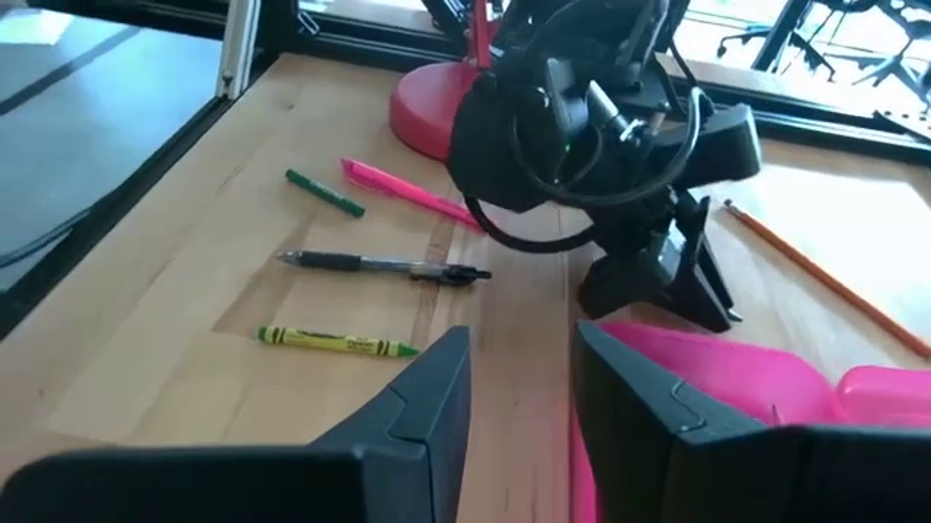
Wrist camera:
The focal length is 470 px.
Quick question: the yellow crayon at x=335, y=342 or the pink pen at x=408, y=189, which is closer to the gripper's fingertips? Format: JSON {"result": "yellow crayon"}
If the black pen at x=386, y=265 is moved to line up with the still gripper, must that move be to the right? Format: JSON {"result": true}
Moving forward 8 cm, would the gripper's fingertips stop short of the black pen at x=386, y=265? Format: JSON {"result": true}
